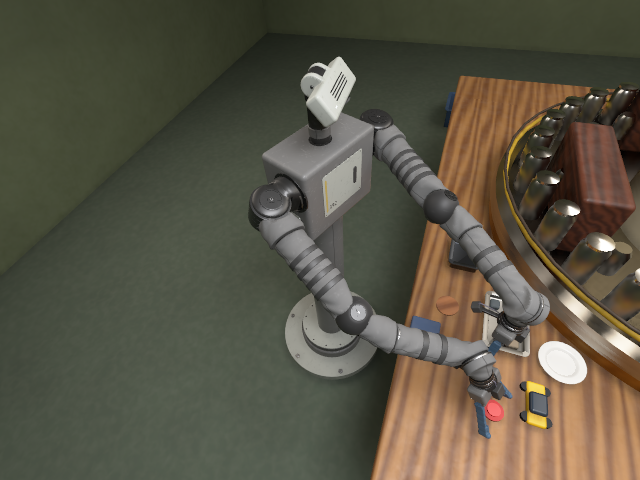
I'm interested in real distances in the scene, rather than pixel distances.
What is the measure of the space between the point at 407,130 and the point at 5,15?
2993 millimetres

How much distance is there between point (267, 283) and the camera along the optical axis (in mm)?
2273

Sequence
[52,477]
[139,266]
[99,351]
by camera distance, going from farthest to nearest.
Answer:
[139,266] > [99,351] > [52,477]

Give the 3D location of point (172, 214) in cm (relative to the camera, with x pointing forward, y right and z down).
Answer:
(274.7, -115.6, -20.0)

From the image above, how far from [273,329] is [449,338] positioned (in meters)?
1.34

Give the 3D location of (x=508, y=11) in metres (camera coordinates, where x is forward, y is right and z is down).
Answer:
(3.945, 2.122, -2.572)

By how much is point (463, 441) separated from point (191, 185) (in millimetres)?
2669

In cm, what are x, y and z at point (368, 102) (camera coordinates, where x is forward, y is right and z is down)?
(363.3, 50.3, -142.5)

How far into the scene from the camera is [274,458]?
1.64m

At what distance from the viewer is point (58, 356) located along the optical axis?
2.04 m

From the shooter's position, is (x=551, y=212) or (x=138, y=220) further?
(x=138, y=220)

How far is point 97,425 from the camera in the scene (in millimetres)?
1785

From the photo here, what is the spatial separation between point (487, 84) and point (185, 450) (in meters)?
2.75

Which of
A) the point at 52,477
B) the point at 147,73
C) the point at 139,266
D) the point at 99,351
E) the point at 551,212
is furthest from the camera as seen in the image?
the point at 147,73

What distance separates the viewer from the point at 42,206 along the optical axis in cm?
262.6

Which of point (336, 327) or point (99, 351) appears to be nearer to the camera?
point (336, 327)

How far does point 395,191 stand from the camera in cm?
274.8

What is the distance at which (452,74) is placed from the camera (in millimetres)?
3898

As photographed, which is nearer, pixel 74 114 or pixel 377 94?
pixel 74 114

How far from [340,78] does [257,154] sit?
2392 mm

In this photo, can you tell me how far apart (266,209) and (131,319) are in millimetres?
1721

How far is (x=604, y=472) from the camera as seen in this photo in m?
0.94

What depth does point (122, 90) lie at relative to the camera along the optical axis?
3.05 metres
